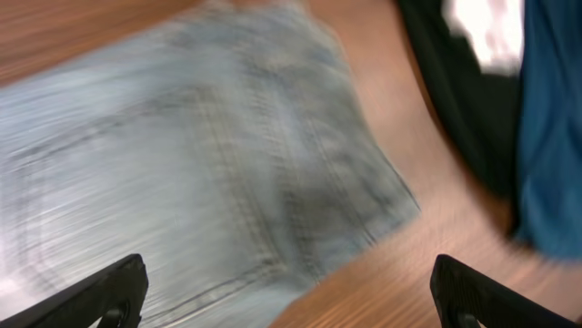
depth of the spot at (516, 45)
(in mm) 287
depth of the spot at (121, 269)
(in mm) 82
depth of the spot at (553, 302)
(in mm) 353
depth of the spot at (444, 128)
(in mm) 305
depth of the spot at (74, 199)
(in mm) 204
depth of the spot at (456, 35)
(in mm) 281
